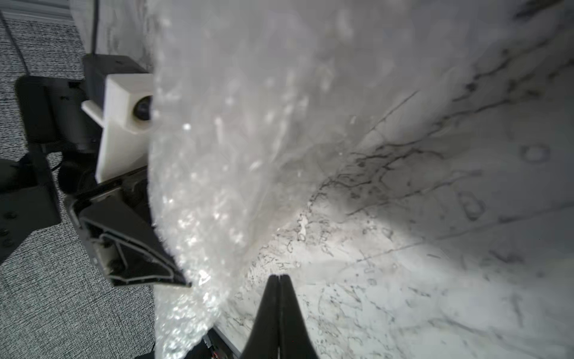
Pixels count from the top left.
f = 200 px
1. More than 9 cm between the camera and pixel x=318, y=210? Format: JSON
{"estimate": true}
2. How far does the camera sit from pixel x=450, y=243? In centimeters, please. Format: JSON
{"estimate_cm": 8.0}
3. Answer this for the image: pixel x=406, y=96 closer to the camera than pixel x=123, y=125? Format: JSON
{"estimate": true}
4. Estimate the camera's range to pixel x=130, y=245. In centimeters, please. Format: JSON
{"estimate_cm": 12.6}
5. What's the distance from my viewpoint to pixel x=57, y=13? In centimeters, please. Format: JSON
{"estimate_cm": 49.1}
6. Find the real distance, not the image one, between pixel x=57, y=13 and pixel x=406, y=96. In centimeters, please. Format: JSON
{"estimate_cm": 80.4}
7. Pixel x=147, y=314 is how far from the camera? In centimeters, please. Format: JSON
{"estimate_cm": 60.8}
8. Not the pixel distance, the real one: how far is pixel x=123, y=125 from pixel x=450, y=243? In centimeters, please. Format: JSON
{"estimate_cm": 18.5}
